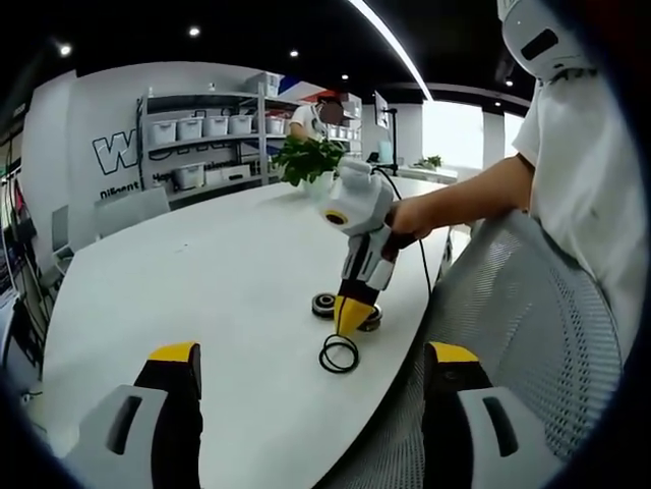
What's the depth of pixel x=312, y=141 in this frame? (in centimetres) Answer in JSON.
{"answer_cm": 89.9}
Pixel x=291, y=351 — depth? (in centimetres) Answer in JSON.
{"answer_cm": 24.0}
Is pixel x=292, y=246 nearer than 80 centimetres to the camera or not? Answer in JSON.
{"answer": true}
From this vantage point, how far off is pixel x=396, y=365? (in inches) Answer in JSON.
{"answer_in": 8.5}
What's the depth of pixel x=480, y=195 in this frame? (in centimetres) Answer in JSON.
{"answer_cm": 23.8}
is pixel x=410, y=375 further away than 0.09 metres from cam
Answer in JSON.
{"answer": true}
